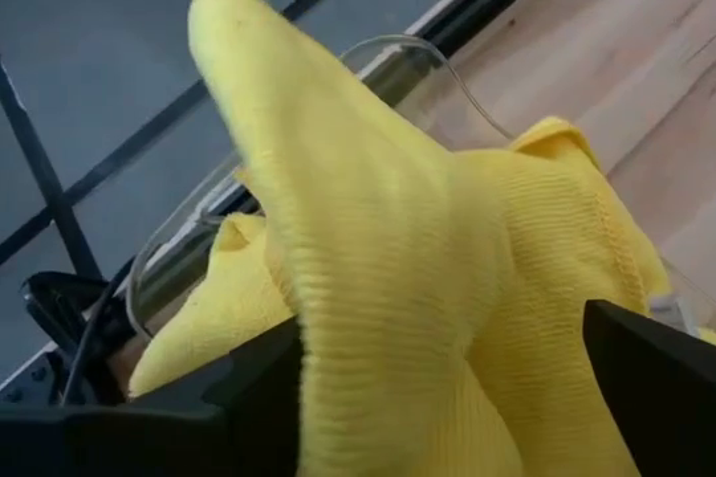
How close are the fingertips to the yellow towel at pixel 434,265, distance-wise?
2.1 cm
